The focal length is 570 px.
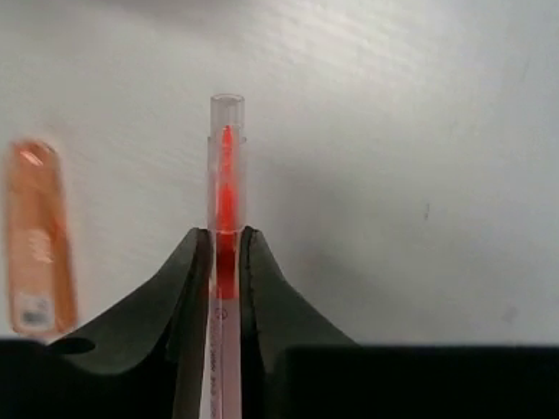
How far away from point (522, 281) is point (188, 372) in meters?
0.184

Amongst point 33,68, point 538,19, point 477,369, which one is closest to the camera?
point 477,369

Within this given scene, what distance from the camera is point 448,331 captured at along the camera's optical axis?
24.0 cm

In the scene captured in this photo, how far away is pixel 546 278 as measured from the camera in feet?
0.766

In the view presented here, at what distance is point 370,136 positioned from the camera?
233 mm

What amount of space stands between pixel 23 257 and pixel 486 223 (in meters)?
0.197

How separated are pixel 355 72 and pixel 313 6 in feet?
0.105

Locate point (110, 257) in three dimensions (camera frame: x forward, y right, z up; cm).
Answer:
(25.1, -7.6, -2.1)

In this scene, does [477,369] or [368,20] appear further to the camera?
[368,20]

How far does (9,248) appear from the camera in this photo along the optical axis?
0.250 m

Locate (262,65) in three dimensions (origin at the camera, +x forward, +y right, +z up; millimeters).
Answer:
(233, -7, 60)

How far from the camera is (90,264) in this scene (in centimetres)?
25.2

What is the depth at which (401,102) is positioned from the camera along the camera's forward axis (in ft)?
0.753

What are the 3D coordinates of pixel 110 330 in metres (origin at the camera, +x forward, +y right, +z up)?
(0.082, -0.025, -0.018)

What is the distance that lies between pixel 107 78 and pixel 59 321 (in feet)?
0.358

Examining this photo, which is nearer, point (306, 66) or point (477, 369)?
point (477, 369)

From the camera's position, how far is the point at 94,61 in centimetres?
24.0

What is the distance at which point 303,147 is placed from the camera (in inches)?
9.29

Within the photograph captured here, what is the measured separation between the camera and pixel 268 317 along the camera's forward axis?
8.9 centimetres

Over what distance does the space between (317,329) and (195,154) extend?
0.166m

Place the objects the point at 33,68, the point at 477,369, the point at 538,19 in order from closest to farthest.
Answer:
the point at 477,369
the point at 538,19
the point at 33,68

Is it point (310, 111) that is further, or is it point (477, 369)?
point (310, 111)

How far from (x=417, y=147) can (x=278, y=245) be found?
0.230ft
